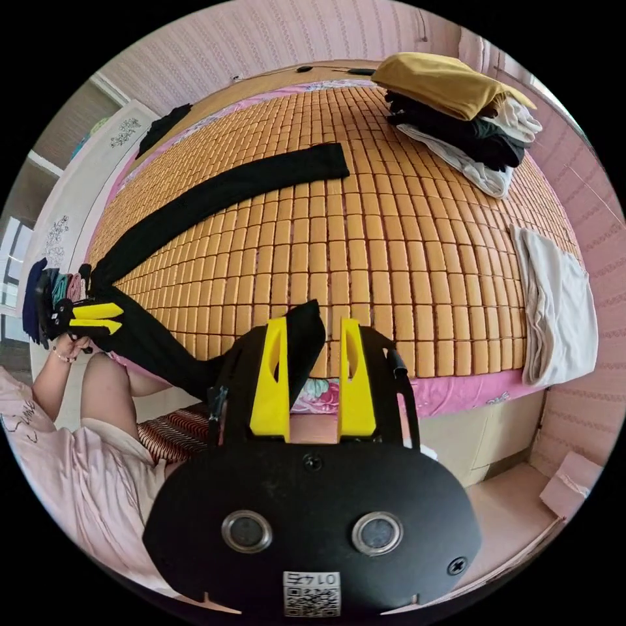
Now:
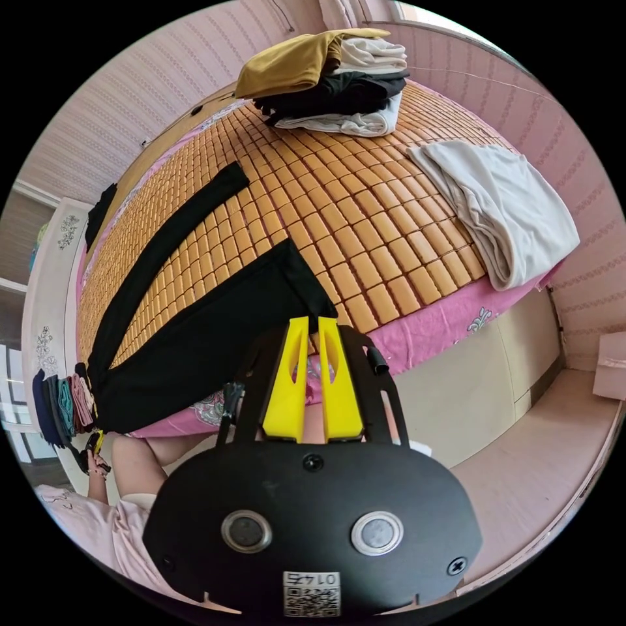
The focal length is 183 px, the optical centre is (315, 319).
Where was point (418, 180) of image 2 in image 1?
[510, 259]
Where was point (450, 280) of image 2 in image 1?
[498, 361]
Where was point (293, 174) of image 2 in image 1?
[407, 188]
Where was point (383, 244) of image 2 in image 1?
[465, 305]
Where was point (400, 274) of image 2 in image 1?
[467, 339]
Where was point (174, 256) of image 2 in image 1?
[244, 205]
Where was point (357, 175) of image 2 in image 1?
[465, 226]
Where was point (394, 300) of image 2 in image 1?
[454, 359]
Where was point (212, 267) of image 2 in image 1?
[291, 239]
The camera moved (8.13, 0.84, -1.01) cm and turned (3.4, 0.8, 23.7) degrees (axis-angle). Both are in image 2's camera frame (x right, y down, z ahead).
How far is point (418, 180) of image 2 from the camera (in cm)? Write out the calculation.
Match in image 1: (510, 259)
Lens distortion: too large to triangulate
Estimated depth ≈ 18.7 cm
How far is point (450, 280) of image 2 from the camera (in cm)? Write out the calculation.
Match in image 1: (498, 361)
Lens distortion: too large to triangulate
Estimated depth ≈ 16.8 cm
